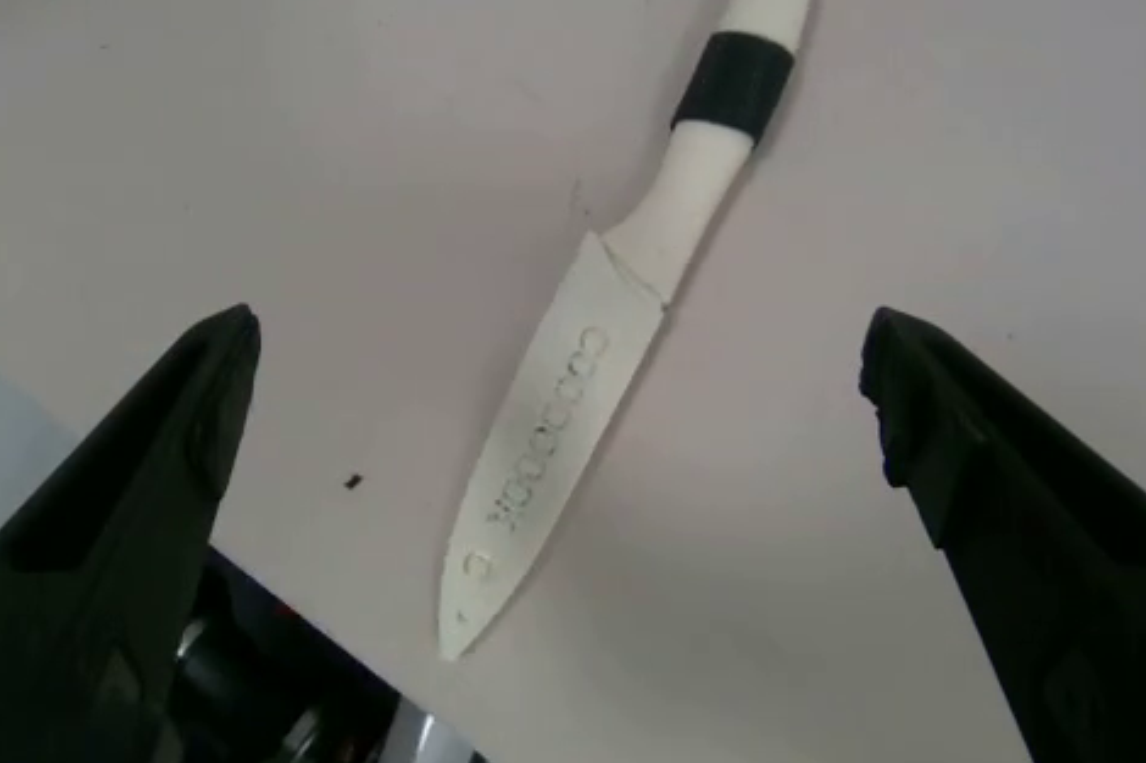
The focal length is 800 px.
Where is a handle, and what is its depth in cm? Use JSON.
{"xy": [722, 115], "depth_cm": 18.6}
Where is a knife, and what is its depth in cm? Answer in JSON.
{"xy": [598, 327], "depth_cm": 18.8}
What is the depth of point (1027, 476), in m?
0.084
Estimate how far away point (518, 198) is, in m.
0.194
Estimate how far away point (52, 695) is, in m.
0.063
